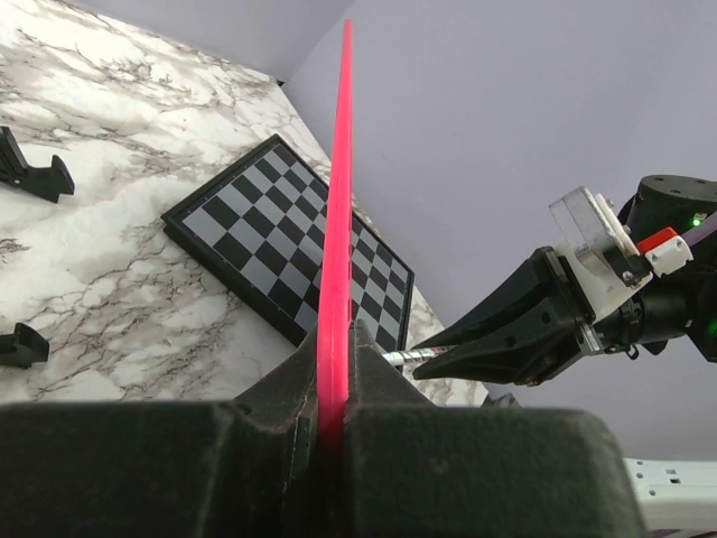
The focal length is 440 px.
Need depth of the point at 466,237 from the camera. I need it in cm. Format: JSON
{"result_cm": 77}

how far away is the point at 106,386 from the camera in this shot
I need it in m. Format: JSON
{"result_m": 0.30}

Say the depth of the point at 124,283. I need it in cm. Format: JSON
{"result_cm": 35}

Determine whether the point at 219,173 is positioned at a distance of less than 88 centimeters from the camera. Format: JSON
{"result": true}

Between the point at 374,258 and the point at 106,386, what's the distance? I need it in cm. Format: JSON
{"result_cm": 43}

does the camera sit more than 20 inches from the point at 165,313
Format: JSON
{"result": false}

